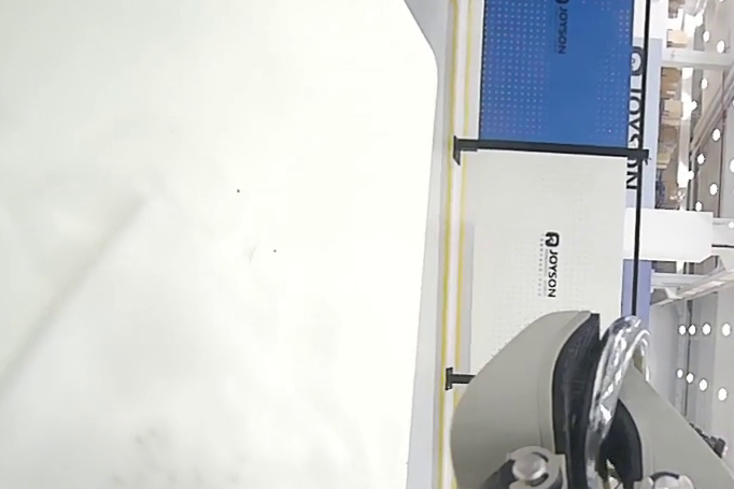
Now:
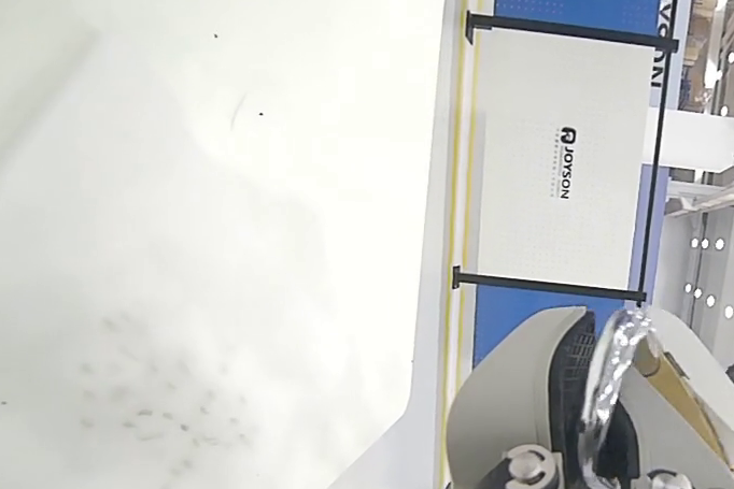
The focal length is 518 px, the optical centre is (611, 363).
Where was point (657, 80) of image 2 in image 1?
[632, 183]
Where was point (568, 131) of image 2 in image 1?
[552, 235]
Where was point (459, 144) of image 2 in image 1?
[450, 253]
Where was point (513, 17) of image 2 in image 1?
[496, 139]
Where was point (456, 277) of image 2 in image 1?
[449, 378]
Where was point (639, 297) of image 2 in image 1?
hidden
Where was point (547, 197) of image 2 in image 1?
[534, 296]
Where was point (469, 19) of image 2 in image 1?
[456, 144]
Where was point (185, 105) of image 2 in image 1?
[212, 250]
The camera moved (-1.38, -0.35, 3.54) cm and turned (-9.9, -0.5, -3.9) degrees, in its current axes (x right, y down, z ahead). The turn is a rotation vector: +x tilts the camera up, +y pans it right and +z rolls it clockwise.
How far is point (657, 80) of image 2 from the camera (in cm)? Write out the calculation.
In image 1: (632, 183)
Lens distortion: small
Without the rotation = (632, 183) rotated by (9.9, 0.5, 3.9) degrees = (655, 77)
Shift in y = 77 − 80 = -3 px, too small to triangulate
Estimated depth ≈ 294.0 cm
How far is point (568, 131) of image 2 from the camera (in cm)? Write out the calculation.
In image 1: (552, 235)
Lens distortion: small
Without the rotation = (552, 235) rotated by (9.9, 0.5, 3.9) degrees = (566, 131)
Shift in x = 566 − 568 = -2 px, too small to triangulate
Estimated depth ≈ 289.1 cm
